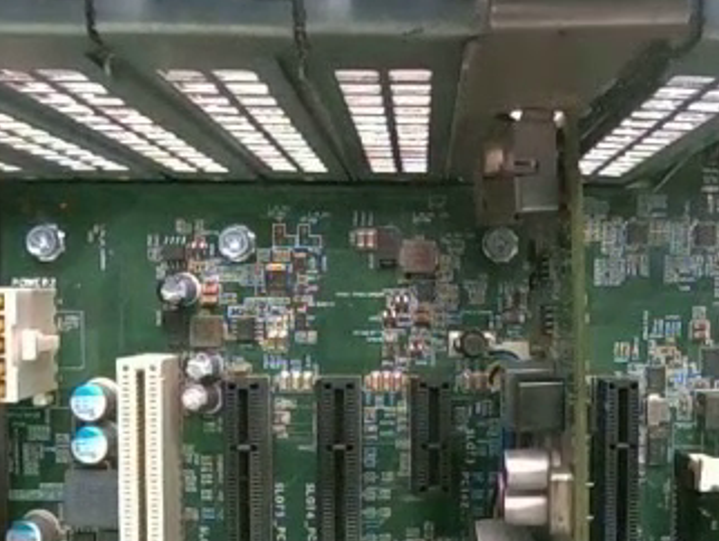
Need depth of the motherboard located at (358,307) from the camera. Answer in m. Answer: roughly 0.203m
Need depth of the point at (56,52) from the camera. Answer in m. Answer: roughly 0.103m
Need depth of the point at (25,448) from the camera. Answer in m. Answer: roughly 0.208m
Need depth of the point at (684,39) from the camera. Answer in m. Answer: roughly 0.093m
